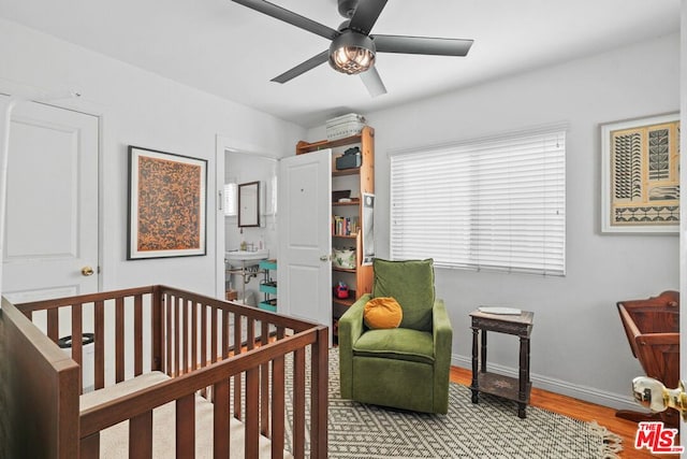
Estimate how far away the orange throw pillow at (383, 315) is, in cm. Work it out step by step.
Edge pixels: (362, 314), (403, 314)
Real size: about 29.9 cm
Size in pixels = 403 - 362 = 41 px
Focal length: about 340 px
Distance = focal length * real size / size in pixels = 340 * 29.9 / 41 = 248.0 cm
